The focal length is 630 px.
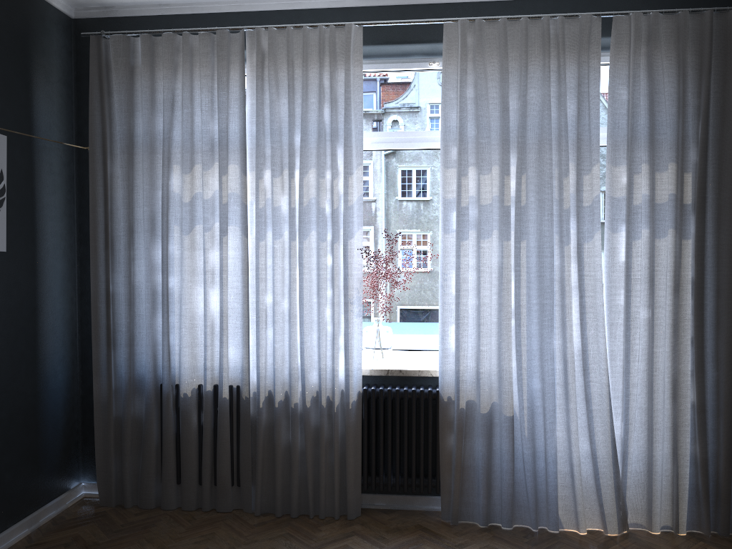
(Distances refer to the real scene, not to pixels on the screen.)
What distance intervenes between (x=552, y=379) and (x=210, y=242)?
206 cm

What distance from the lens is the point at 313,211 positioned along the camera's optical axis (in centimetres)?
359

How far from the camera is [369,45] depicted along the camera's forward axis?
145 inches

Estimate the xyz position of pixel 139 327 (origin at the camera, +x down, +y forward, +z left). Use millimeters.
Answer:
(251, 3747, 1337)

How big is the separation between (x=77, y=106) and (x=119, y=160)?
21.5 inches

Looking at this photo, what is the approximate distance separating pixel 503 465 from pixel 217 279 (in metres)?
1.93

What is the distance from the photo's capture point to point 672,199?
3385 millimetres

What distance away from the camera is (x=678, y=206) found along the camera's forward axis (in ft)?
11.0

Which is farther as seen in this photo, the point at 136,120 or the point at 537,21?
the point at 136,120

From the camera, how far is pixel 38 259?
11.6 feet

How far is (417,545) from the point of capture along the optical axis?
3267 millimetres

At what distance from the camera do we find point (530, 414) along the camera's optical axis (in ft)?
11.3

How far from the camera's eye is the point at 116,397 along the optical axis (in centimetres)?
378

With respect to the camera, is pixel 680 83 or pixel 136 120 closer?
pixel 680 83

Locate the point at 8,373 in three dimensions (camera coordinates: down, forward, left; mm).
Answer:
(463, 3300, 1859)

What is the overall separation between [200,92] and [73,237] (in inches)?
47.3

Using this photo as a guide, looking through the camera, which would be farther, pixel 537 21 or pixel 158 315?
pixel 158 315

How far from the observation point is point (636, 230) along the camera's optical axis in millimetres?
3358

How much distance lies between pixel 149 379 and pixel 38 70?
185 centimetres

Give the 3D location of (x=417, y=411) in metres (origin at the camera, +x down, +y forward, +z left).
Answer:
(0.75, 3.74, -0.31)

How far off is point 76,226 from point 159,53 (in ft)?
3.84
